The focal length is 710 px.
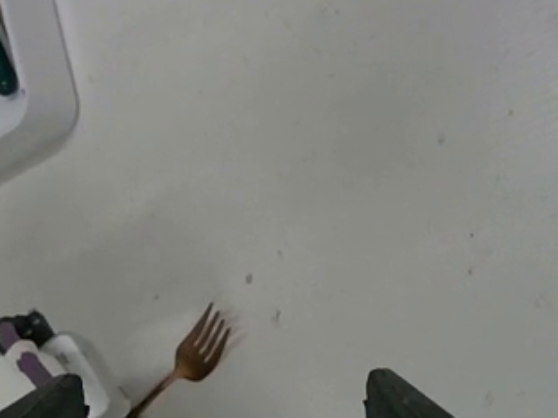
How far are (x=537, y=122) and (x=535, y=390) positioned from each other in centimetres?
11.9

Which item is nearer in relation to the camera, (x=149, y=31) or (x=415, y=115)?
(x=415, y=115)

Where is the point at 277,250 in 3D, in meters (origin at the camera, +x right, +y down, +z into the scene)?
(-0.001, 0.023, 0.387)

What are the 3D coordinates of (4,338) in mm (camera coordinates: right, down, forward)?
(-113, 53, 282)

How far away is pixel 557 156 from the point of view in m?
0.316

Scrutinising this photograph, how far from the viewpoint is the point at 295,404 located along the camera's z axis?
37.9 centimetres

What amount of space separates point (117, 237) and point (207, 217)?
0.238 feet

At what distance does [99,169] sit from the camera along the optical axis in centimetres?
45.8

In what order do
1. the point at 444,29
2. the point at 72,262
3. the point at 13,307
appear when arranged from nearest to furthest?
the point at 444,29, the point at 72,262, the point at 13,307

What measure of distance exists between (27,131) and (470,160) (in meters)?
0.276

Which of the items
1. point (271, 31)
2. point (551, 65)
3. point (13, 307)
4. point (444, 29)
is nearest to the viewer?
point (551, 65)

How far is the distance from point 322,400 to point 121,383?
0.480 ft

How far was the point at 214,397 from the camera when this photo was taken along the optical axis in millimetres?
407

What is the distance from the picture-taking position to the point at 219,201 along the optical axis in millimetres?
409

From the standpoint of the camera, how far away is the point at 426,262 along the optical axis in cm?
34.4

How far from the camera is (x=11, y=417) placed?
0.111m

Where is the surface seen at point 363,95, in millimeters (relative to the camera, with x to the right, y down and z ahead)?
(42, -55, 365)

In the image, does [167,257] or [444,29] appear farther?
[167,257]

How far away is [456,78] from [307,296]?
0.131 metres

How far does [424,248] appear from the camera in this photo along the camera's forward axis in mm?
345

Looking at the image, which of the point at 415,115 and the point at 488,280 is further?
the point at 415,115

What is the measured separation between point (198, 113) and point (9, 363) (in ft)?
0.633

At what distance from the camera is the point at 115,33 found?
454mm
